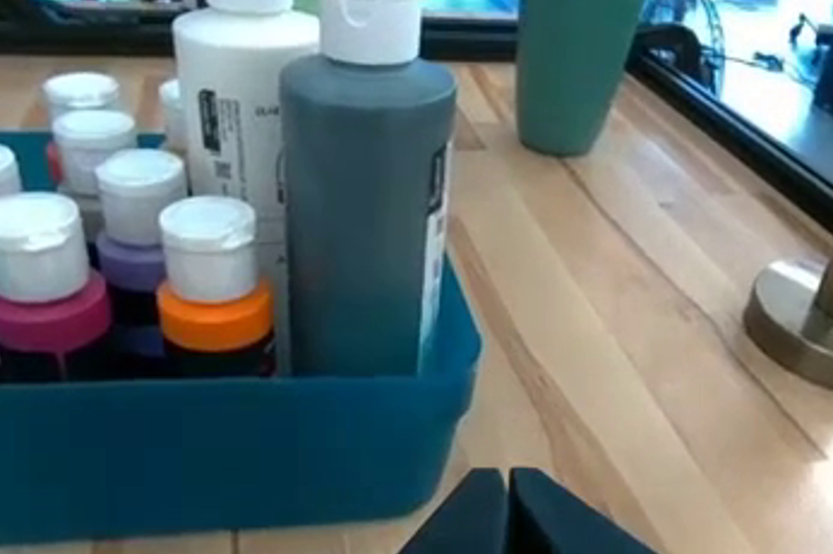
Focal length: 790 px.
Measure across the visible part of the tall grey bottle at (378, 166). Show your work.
Physical size ≈ 4.6 cm
Edges: (286, 166), (447, 166)
Size in pixels = 447 − 286 = 161 px
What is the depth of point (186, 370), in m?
0.229
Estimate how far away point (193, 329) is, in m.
0.221
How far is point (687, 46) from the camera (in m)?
0.730
